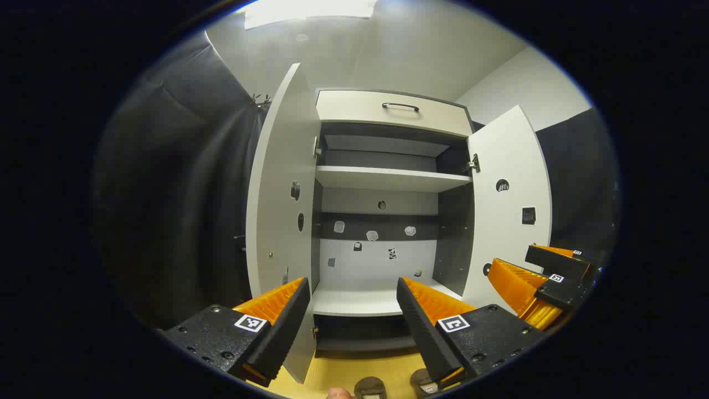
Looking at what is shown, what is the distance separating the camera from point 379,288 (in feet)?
1.968

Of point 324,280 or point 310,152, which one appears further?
point 324,280

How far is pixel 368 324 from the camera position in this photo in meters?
0.516

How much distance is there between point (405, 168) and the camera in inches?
27.67

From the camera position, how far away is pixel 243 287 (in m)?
0.611

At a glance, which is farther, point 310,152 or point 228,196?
point 228,196

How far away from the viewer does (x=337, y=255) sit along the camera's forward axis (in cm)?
67.3

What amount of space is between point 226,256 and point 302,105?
686mm

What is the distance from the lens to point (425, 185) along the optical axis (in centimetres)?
57.4

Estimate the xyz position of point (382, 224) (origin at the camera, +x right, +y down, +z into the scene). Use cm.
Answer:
(10.3, 10.4, 69.1)

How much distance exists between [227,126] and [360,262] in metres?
0.861

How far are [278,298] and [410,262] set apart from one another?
26.54 inches

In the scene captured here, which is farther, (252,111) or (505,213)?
(252,111)

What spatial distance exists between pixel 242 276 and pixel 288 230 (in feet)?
2.080

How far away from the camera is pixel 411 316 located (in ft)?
0.307

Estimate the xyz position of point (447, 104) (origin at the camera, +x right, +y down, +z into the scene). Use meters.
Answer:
(0.316, -0.381, 0.471)

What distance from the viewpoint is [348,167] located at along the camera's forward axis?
1.501ft
